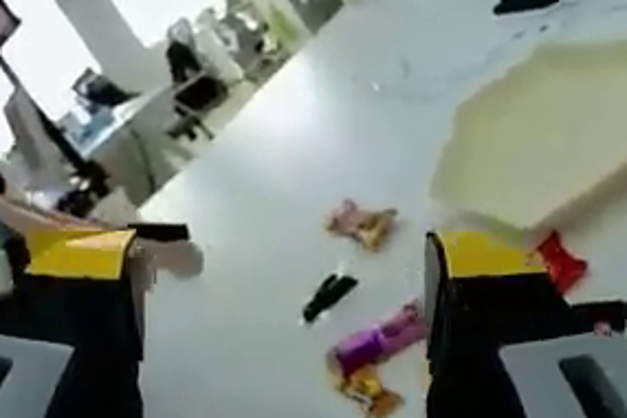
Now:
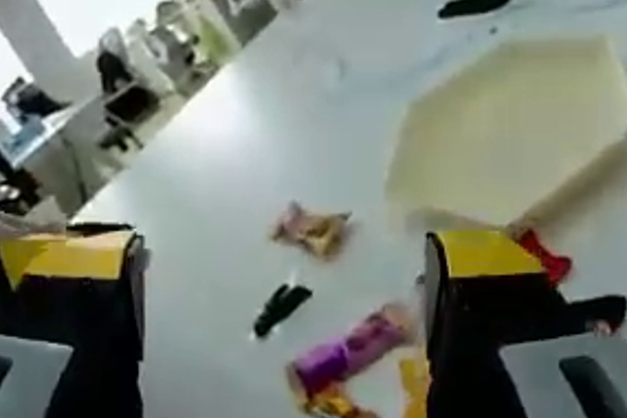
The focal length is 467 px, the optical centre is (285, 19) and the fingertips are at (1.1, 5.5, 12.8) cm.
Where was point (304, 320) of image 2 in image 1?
[349, 307]
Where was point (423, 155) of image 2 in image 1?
[466, 156]
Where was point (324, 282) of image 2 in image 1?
[370, 272]
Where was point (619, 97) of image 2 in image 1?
out of view
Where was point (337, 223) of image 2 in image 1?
[385, 218]
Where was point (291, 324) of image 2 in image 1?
[337, 311]
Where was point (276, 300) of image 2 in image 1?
[324, 288]
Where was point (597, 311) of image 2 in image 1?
[599, 314]
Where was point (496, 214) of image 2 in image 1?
[523, 216]
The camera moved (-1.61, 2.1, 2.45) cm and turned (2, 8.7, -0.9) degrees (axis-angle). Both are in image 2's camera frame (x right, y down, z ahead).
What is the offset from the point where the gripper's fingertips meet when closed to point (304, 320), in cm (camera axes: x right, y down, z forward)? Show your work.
Match in image 1: (349, 307)
Lens distortion: too large to triangulate
Estimated depth ~ 28.3 cm
Right of the camera ~ 1.4 cm
Down from the camera ~ 21.4 cm
From the fingertips = (right, down, depth) - fingertips = (1.4, 21.4, 28.3) - (1.1, 5.5, 12.8) = (0.3, 15.9, 15.5) cm
Is that point where the fingertips would close? no
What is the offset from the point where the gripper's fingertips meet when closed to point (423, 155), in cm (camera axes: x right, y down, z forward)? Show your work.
Match in image 1: (466, 156)
Lens distortion: too large to triangulate
Estimated depth ~ 36.7 cm
Right of the camera ~ 11.5 cm
Down from the camera ~ 11.3 cm
From the fingertips = (right, down, depth) - fingertips = (11.5, 11.3, 36.7) - (1.1, 5.5, 12.8) = (10.4, 5.8, 23.9) cm
Is that point where the fingertips would close? no
